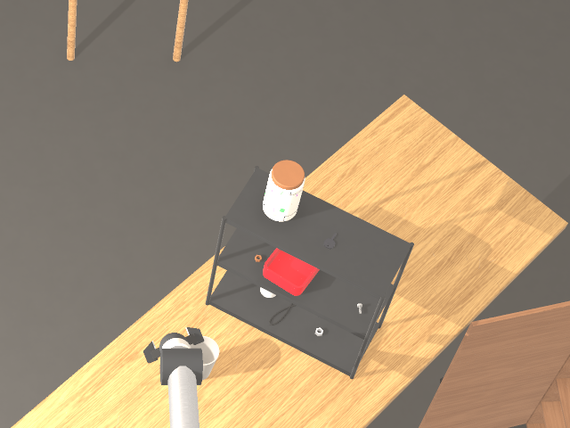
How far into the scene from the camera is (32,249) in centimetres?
493.5

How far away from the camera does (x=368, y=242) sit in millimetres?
3733

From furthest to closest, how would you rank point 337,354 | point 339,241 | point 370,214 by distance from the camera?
point 370,214 > point 337,354 > point 339,241

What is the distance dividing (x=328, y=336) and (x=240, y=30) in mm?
1855

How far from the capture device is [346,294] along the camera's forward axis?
3.880m

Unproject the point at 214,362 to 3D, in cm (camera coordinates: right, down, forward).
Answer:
(-18.1, 37.9, 385.2)

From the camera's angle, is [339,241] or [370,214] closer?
[339,241]

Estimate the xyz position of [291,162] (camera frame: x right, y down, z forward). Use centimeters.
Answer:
(1.6, -12.4, 364.3)

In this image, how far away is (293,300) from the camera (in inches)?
151.66

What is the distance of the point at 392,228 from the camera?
4.283 m

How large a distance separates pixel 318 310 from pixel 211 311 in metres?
0.352

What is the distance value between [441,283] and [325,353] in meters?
0.422

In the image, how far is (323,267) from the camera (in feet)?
12.056

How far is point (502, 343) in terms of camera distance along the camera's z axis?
422.6cm

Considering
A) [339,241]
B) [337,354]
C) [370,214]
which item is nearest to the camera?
[339,241]

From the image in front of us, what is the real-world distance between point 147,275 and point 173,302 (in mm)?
908

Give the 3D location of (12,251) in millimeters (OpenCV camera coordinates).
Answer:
(-888, 121, 4921)

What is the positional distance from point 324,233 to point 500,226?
805 millimetres

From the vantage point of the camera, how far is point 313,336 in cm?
403.4

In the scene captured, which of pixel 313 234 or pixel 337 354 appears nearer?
pixel 313 234

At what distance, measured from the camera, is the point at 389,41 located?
564.8cm

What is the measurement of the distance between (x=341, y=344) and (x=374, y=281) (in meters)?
0.410

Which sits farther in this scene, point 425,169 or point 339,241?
point 425,169
